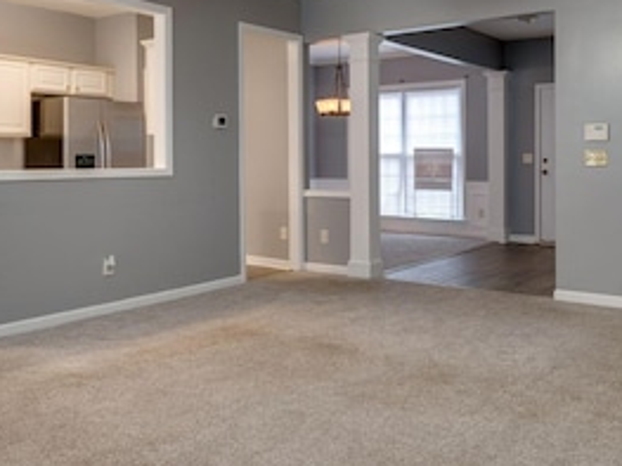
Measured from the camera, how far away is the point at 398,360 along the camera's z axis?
150 inches

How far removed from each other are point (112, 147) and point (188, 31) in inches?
63.9

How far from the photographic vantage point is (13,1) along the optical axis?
6684 mm

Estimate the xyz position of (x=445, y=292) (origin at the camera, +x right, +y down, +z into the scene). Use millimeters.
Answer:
(1103, 461, 5726)

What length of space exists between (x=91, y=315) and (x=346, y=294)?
195cm

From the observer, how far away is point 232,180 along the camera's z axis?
598 centimetres

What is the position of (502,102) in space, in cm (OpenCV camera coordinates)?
(250, -171, 890)

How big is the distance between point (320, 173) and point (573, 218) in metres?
6.49

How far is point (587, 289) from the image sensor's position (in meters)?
5.19

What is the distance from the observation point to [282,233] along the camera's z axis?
715 centimetres

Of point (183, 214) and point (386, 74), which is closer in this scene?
point (183, 214)

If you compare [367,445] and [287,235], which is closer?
[367,445]

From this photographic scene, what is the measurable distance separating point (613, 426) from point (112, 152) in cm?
506

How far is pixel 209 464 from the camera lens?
2.58 meters

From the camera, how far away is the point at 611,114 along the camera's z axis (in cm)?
498

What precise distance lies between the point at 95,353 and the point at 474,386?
2.09 m

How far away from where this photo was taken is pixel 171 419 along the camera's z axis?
3.01m

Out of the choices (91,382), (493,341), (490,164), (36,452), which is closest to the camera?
(36,452)

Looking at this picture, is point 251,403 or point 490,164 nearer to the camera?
point 251,403

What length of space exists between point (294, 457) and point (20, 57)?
5.51 metres

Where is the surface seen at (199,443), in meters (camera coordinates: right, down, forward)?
(-0.42, 0.79, 2.77)

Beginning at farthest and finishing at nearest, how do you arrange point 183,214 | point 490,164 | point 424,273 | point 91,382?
point 490,164 > point 424,273 > point 183,214 > point 91,382

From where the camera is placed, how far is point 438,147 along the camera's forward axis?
32.8ft
